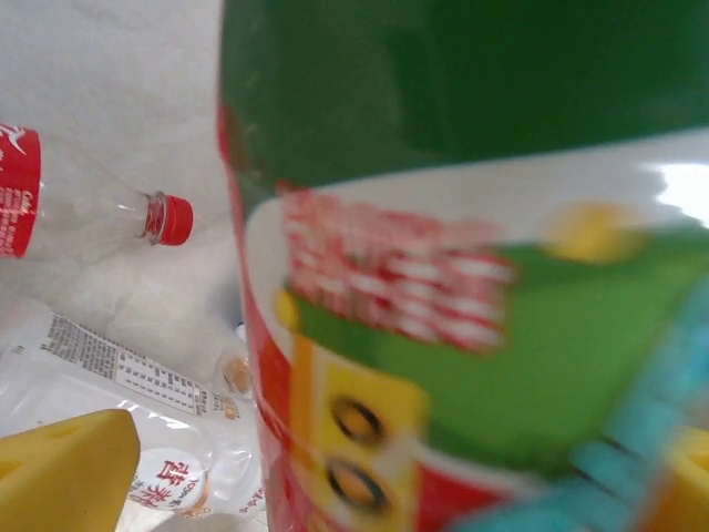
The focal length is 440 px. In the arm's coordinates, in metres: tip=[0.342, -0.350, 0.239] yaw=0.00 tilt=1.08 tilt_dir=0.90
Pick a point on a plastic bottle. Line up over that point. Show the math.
Plastic bottle: pixel (64, 207)
Where the gripper would land: (42, 416)
Gap right in the picture: about -0.023 m (measured in the arm's xy plane; from this camera angle, the point appears right of the landing spot)
Gap up in the picture: about 0.094 m
Picture right, in the arm's axes = (cos(yaw), sin(yaw)) = (cos(0.00), sin(0.00)) = (1.000, 0.000)
Picture up, in the arm's axes = (-sin(yaw), cos(yaw)) = (0.000, 1.000)
Move = gap right * picture right + gap up * picture up = -0.023 * (1.000, 0.000) + 0.094 * (0.000, 1.000) = (-0.023, 0.094) m
Target = tip + move = (0.342, -0.350) + (-0.023, 0.094) = (0.319, -0.256) m
Length of the move = sqrt((-0.023)^2 + 0.094^2) = 0.097 m
Lined up before moving (within 0.02 m)? 0.097 >= 0.02, so no
